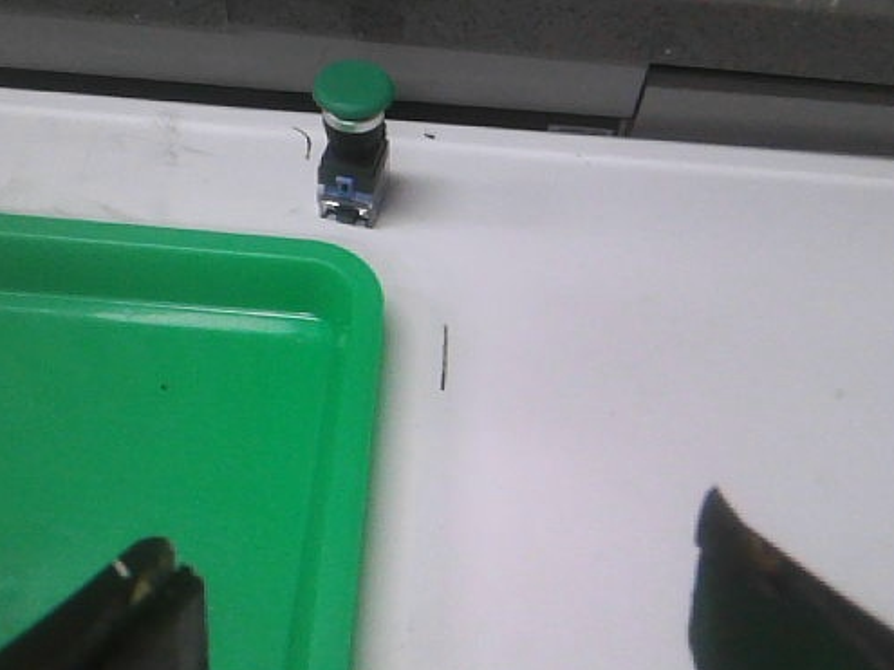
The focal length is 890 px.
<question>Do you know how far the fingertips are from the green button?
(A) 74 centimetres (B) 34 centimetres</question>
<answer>B</answer>
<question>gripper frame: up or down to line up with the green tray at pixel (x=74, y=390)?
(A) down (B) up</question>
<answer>A</answer>
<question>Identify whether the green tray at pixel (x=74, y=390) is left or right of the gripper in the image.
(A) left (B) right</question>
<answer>A</answer>
